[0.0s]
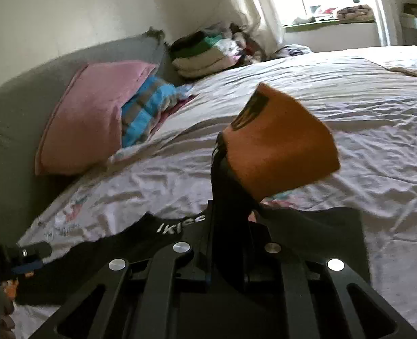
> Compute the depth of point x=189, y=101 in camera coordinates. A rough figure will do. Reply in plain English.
The z-distance from the camera to point x=189, y=101 is 43 inches.
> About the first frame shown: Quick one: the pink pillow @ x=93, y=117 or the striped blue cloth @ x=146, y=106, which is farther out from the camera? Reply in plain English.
Measured from the camera, the farther of the striped blue cloth @ x=146, y=106 and the pink pillow @ x=93, y=117 is the striped blue cloth.
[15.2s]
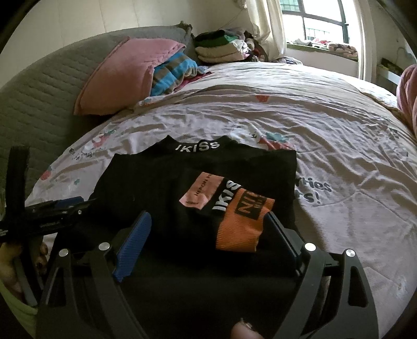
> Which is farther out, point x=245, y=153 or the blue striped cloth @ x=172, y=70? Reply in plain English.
Between point x=245, y=153 and the blue striped cloth @ x=172, y=70, the more distant from the lens is the blue striped cloth @ x=172, y=70.
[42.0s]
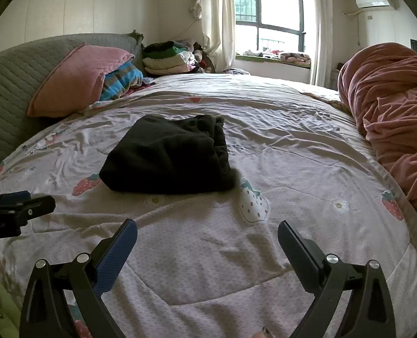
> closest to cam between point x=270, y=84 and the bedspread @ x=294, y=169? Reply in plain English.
Comparing how far point x=270, y=84 and the bedspread @ x=294, y=169 are from the camera, the nearer is the bedspread @ x=294, y=169.
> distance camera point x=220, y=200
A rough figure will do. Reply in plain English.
Relative to the camera, point x=220, y=200 sits at a depth of 9 inches.
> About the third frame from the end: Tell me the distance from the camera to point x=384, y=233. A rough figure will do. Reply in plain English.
The depth at point x=384, y=233 is 7 inches.
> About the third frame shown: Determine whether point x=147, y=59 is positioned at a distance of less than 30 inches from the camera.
no
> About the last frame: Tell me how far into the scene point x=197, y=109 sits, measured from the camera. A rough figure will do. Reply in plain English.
The distance from the camera to point x=197, y=109 comes out to 22 inches.
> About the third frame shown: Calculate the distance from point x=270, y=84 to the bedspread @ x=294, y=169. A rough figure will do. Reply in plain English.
In the real scene, point x=270, y=84 and the bedspread @ x=294, y=169 are separated by 44 inches, point to point.
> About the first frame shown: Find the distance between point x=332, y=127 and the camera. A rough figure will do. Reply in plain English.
Along the camera's viewing axis, point x=332, y=127 is 16 inches out.
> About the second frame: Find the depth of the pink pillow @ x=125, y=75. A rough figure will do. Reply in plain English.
The pink pillow @ x=125, y=75 sits 22 inches from the camera.
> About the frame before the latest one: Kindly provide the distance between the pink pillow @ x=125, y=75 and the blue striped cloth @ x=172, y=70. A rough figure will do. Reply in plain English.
Going straight from the pink pillow @ x=125, y=75 to the blue striped cloth @ x=172, y=70 covers 10 inches.
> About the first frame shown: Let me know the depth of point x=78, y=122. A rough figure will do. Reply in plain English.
Point x=78, y=122 has a depth from the camera of 26 inches.
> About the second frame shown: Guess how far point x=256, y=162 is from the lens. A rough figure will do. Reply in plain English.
Relative to the camera, point x=256, y=162 sits at a depth of 10 inches.
